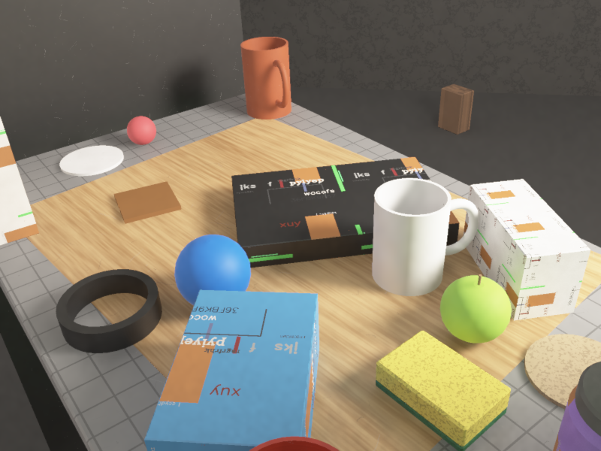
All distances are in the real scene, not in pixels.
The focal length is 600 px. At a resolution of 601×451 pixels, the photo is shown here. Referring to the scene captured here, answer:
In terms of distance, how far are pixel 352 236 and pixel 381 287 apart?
6.6 cm

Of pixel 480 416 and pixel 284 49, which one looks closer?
pixel 480 416

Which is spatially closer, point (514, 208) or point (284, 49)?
point (514, 208)

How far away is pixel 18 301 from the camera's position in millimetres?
613

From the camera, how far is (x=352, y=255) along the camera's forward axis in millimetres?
654

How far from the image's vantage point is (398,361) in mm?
486

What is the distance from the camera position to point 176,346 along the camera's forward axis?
550mm

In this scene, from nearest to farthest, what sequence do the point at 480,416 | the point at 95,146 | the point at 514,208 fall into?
1. the point at 480,416
2. the point at 514,208
3. the point at 95,146

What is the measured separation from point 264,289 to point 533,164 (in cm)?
227.7

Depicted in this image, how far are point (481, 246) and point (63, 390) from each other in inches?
16.42

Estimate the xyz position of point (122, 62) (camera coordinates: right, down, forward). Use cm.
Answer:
(-29.5, -27.0, 99.3)

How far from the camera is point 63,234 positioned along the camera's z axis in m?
0.71

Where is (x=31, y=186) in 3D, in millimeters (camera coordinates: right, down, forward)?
(-367, -54, 819)

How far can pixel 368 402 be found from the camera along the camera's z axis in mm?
487

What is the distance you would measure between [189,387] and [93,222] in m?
0.38

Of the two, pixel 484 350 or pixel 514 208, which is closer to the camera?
pixel 484 350

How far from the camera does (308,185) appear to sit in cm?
73.1

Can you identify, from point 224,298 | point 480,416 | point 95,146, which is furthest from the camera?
point 95,146

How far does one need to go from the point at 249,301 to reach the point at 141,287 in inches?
6.14

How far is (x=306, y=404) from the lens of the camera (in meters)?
0.42

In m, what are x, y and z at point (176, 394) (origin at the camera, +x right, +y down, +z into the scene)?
(-0.087, 0.118, 0.419)

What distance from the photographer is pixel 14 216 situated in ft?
2.27

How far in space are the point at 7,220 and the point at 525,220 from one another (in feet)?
1.84
